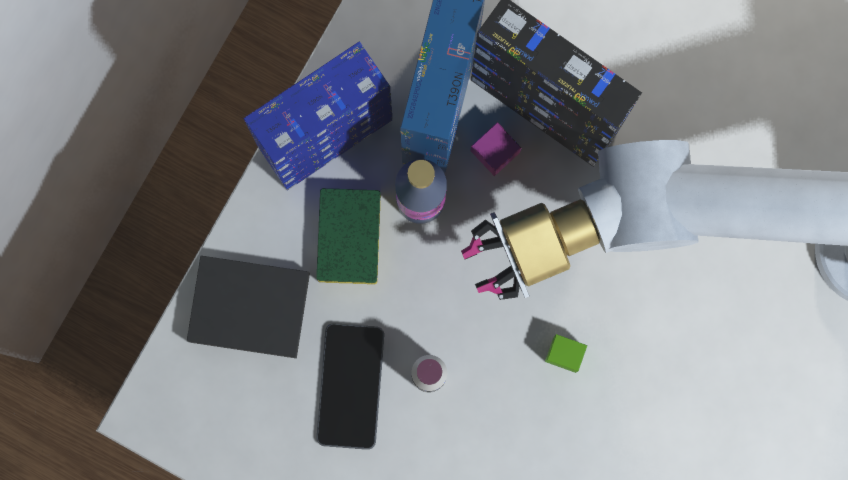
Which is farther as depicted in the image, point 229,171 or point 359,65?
point 229,171

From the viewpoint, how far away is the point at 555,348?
2.41 m

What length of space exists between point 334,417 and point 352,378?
0.05 meters

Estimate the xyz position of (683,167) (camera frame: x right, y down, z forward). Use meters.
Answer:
(0.294, -0.082, 2.275)

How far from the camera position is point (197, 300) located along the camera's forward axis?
2.43 metres

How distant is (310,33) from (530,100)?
113.6cm

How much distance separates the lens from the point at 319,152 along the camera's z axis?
7.758ft

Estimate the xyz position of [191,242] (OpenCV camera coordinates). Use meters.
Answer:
(-0.393, 0.004, 3.392)

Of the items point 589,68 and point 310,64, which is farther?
point 310,64

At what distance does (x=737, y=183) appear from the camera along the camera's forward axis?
223.1 cm

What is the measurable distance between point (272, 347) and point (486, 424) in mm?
276

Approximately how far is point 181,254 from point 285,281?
986 mm

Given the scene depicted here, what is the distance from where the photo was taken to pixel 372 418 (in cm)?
243.6

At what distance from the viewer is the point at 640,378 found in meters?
2.45

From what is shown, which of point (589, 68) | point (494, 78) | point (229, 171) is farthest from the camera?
point (229, 171)

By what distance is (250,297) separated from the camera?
7.979ft

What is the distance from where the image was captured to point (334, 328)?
2.45 meters
